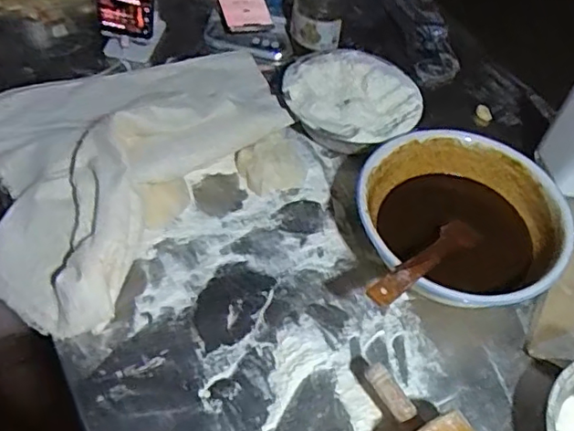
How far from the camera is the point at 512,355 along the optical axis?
1.991ft

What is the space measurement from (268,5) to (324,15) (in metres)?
0.174

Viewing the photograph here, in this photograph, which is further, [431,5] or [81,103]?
[431,5]

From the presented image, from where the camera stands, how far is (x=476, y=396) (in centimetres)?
57.3

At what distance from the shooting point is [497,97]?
0.884 meters

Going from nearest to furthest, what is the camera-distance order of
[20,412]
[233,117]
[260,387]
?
[260,387] < [233,117] < [20,412]

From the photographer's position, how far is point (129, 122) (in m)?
0.669

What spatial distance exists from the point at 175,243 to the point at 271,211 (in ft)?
0.400

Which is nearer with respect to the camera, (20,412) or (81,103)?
(81,103)

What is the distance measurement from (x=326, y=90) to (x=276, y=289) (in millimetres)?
308

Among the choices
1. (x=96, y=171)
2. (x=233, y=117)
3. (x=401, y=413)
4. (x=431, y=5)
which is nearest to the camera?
(x=401, y=413)

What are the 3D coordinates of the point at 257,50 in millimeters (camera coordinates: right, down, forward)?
(-40, -249, 902)

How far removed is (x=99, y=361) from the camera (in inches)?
23.19

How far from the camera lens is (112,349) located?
1.958 feet

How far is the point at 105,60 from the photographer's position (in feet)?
2.855

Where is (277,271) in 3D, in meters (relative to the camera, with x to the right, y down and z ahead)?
(-0.009, 0.066, 0.668)

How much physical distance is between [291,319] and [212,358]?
9.4 centimetres

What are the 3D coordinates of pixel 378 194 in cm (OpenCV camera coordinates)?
(11.0, -2.5, 67.9)

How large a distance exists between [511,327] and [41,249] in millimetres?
527

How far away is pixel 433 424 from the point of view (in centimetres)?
47.5

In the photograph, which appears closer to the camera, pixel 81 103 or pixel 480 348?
pixel 480 348

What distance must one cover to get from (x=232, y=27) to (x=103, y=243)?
17.51 inches

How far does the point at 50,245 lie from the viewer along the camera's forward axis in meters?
0.651
